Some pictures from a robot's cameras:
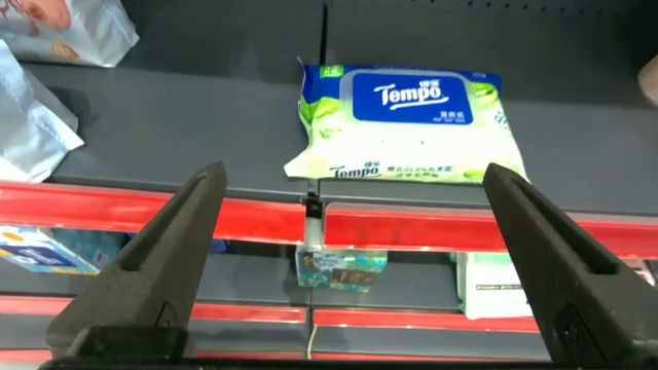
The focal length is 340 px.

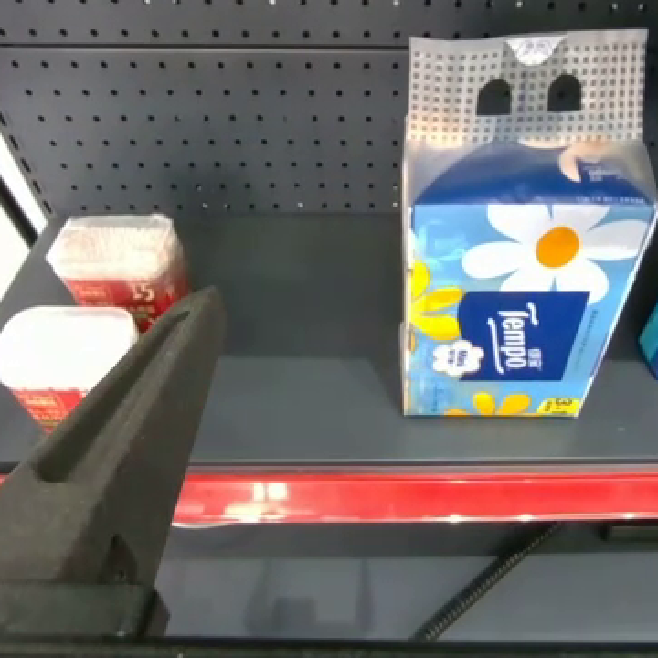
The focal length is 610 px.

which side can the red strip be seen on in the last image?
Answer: right
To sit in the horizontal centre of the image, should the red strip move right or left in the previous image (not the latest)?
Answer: right
